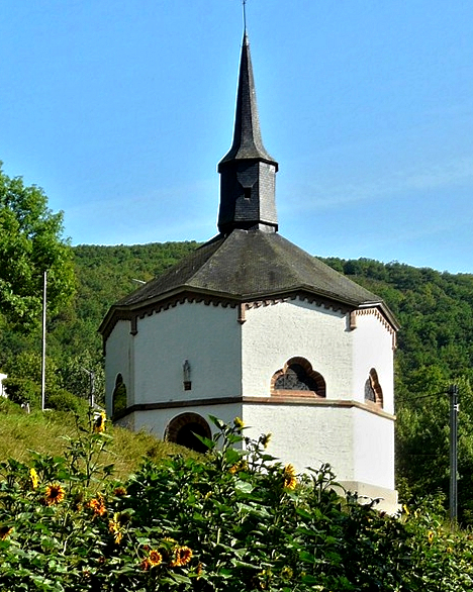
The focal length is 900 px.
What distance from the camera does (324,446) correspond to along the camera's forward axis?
27106 millimetres

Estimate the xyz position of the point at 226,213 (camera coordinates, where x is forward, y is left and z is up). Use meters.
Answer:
(32.30, 0.34, 2.94)

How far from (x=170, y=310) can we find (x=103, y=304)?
44.1m

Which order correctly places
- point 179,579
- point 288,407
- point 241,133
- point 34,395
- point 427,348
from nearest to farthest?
point 179,579, point 288,407, point 241,133, point 34,395, point 427,348

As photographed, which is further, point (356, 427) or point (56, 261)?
point (56, 261)

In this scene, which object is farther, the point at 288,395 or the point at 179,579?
the point at 288,395

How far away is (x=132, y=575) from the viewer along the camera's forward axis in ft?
14.7

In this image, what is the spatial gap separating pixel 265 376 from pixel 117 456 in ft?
52.5

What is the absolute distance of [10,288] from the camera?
42845 mm

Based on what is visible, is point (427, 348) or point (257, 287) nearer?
point (257, 287)

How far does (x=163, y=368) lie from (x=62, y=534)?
2383cm

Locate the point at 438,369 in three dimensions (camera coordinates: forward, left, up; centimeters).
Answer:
(6752, -1518, -552)

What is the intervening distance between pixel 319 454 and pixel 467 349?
136 ft

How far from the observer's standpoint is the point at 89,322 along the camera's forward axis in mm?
77990

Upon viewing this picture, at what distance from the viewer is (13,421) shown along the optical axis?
11342 millimetres

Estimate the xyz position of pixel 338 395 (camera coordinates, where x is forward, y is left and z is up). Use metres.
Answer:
(27.54, -3.13, -3.06)

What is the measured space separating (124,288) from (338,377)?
44713mm

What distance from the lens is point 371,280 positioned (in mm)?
73056

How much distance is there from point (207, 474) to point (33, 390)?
39.6 meters

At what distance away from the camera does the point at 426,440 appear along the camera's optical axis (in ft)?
205

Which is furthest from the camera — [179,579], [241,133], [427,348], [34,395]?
[427,348]

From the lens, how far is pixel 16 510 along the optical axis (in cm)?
480

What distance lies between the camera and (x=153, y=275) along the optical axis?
71038 mm
